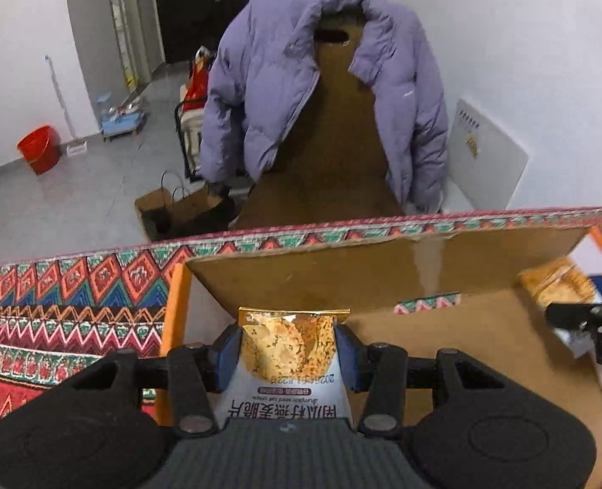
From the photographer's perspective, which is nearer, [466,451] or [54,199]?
[466,451]

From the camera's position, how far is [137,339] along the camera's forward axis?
19.6cm

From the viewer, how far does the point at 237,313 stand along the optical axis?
19.6 cm

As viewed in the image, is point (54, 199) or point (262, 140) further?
point (54, 199)

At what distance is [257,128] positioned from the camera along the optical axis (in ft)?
2.62

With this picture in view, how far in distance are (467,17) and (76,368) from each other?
4.574 ft

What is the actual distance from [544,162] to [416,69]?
1.483 ft

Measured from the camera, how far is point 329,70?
701mm

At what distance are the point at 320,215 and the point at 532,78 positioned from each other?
77.7cm

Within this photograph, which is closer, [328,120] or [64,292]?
[64,292]

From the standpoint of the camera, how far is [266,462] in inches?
1.85

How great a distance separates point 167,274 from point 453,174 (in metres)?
1.23

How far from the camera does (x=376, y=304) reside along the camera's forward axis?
209 millimetres

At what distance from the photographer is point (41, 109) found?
5.308 feet

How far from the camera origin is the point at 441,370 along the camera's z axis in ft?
0.27

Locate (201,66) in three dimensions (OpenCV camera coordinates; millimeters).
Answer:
(-374, -687, 1030)

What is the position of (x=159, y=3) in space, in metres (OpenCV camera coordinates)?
(-1.727, -3.063, 2.793)
